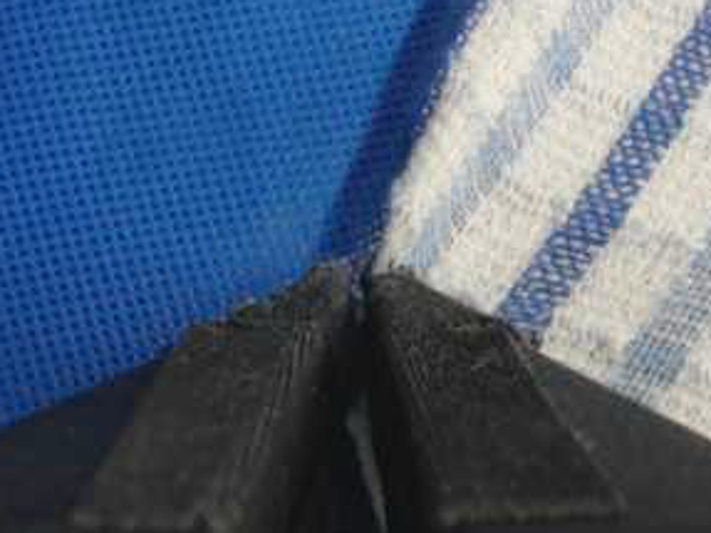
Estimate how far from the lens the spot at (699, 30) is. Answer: 0.184 m
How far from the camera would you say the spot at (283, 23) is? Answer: 0.172 m
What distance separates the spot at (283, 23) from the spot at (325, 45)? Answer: 0.005 m
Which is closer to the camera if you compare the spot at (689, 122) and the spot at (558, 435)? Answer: the spot at (558, 435)
